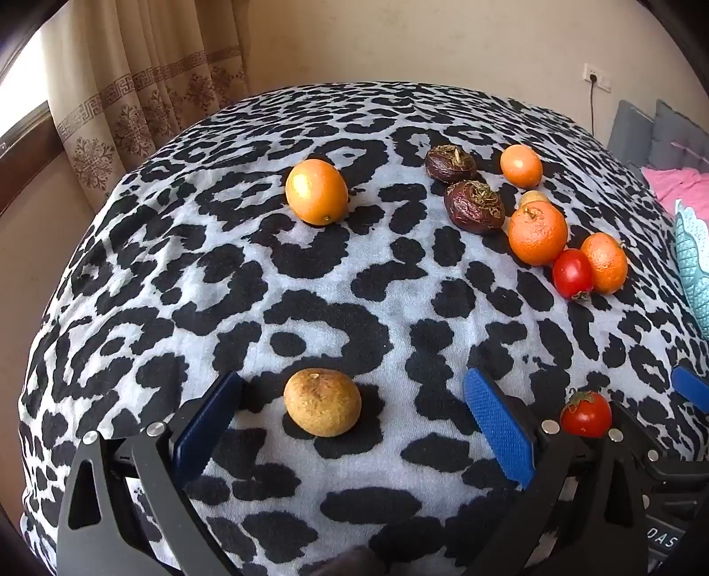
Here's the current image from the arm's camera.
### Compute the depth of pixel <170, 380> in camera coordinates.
The camera is 10.7cm from pixel <170, 380>.

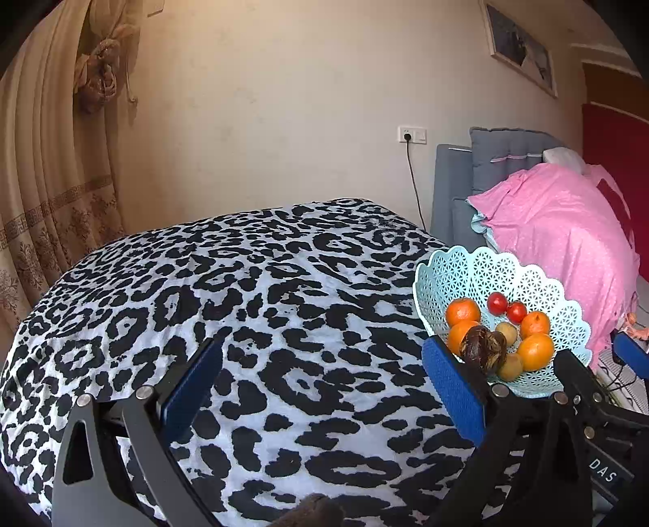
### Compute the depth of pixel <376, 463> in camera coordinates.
The camera is 13.0cm from pixel <376, 463>.

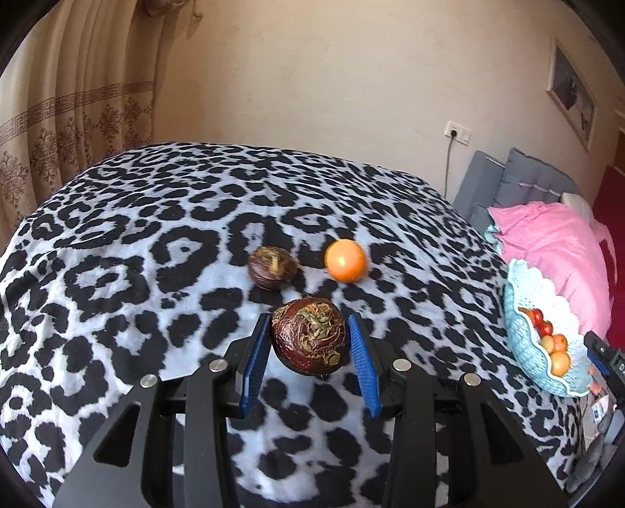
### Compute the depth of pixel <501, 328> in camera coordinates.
The camera is 21.5cm from pixel <501, 328>.

